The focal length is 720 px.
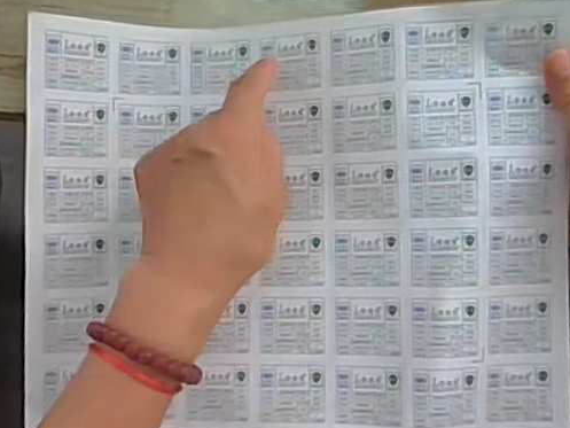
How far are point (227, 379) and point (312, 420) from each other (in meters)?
0.056

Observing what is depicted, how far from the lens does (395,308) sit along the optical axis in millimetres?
424

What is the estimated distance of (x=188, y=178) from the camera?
363mm

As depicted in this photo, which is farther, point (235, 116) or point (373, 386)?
point (373, 386)

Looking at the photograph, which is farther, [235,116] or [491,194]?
[491,194]

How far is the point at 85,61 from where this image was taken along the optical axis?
0.437m

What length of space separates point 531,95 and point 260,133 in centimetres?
16.1

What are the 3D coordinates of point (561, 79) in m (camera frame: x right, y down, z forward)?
(0.151, -0.073, 0.398)

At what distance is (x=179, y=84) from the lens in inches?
17.99

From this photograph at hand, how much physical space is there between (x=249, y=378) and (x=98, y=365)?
0.113 metres

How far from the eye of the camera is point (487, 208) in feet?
1.356

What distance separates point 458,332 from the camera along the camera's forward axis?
0.414 meters

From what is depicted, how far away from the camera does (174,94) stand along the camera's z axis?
0.456m

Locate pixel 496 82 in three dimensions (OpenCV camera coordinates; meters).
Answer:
(0.121, -0.076, 0.418)

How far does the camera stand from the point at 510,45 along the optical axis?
0.414 metres

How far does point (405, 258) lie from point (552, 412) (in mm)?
124

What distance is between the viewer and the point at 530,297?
42.3 centimetres

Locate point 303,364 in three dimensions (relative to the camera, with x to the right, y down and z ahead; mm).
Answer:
(11, 90, 432)

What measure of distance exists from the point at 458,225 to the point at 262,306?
12.5 cm

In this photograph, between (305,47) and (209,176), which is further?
(305,47)

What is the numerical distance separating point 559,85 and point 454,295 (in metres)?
0.130
